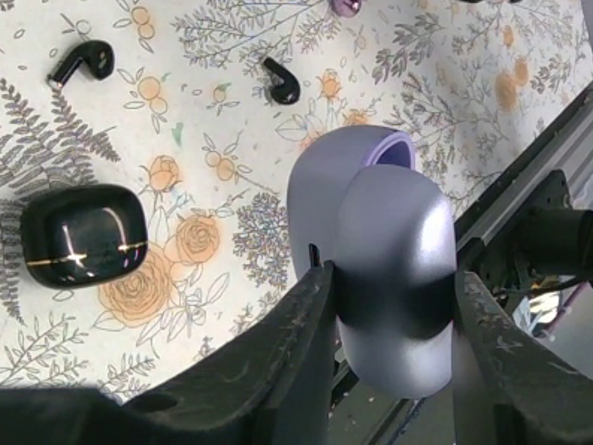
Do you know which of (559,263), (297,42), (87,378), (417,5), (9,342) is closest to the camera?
(9,342)

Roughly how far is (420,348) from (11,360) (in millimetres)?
217

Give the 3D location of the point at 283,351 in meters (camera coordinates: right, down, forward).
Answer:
(-0.002, 0.019, 0.095)

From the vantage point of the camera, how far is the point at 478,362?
89 mm

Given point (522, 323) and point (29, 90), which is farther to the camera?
point (522, 323)

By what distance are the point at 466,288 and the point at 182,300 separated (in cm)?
25.0

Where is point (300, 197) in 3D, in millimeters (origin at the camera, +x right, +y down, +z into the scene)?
(2, -6, 163)

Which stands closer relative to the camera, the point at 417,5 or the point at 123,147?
the point at 123,147

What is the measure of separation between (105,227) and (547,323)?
0.484 meters

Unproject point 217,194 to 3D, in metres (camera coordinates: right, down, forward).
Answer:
(-0.042, -0.016, 0.370)

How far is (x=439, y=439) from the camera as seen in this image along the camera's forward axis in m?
0.503

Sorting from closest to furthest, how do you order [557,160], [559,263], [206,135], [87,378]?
1. [87,378]
2. [206,135]
3. [559,263]
4. [557,160]

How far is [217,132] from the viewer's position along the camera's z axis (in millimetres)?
370

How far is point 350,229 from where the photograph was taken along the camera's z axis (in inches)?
5.39

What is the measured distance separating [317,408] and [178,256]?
259 millimetres

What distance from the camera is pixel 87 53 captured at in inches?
12.24

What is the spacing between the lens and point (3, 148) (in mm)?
296

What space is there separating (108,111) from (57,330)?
105 mm

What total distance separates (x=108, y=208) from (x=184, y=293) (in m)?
0.071

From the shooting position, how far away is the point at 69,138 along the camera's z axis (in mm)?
315

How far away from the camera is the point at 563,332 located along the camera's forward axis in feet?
2.189

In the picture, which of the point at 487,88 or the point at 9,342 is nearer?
the point at 9,342

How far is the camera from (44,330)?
0.307 m
